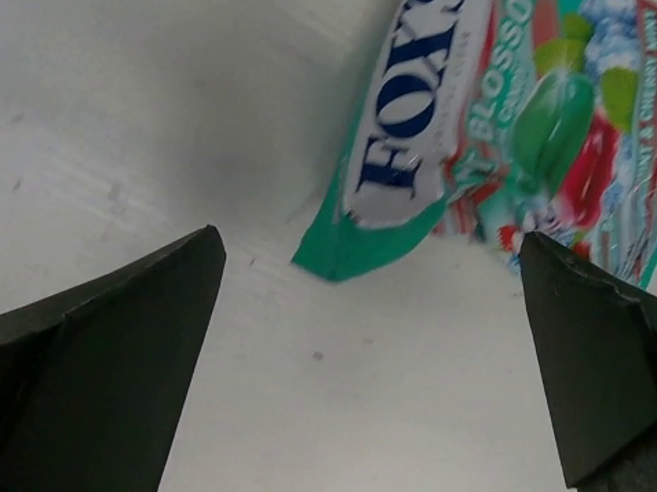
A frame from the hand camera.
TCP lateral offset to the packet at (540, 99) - 5.5 centimeters to the right
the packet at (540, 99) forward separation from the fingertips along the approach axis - 5.3 centimeters
